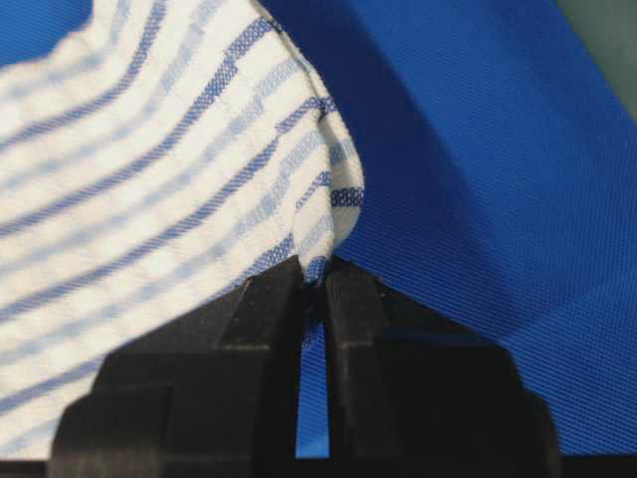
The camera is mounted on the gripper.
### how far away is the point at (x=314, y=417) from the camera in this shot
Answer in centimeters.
Approximately 19 centimeters.

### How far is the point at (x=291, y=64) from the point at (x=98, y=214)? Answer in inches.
Approximately 3 inches.

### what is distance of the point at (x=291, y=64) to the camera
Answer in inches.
Approximately 7 inches.

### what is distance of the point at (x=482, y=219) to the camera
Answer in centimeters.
Approximately 21 centimeters.

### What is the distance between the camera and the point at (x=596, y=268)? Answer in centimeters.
Approximately 21 centimeters.

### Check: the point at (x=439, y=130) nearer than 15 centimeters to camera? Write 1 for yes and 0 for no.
0

